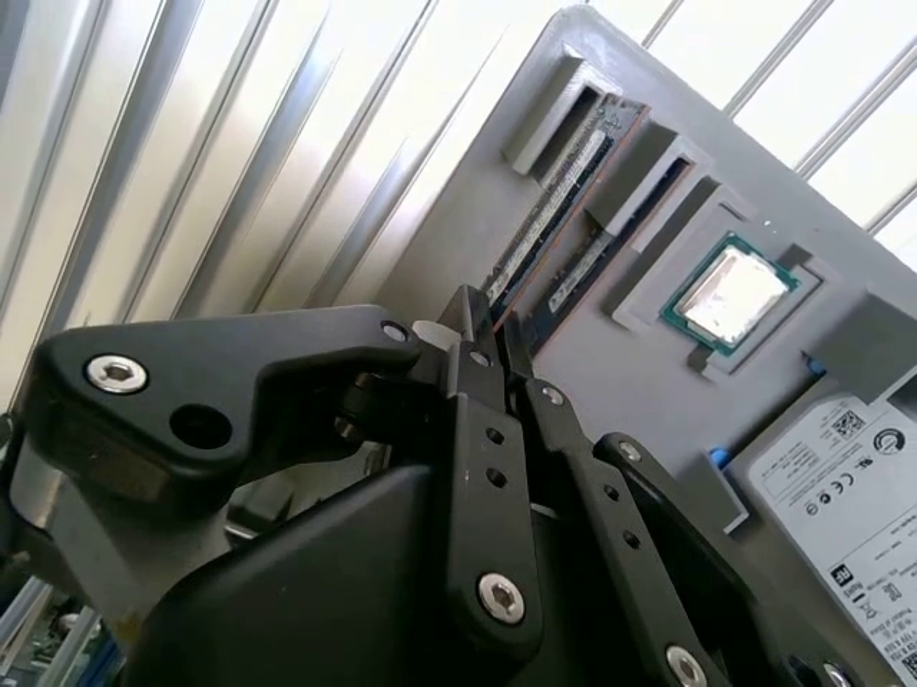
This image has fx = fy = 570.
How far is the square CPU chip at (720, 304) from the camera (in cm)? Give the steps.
Physical size ≈ 3.6 cm
Edge pixels: (692, 335), (764, 257)
Size in the image = √((764 - 692)² + (335 - 257)²) = 106 px
Depth = focal length × physical size / size in the image = 570 × 3.6 / 106 = 19.4 cm
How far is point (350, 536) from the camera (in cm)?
6.9
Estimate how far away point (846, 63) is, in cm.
18.4
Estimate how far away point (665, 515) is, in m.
0.103
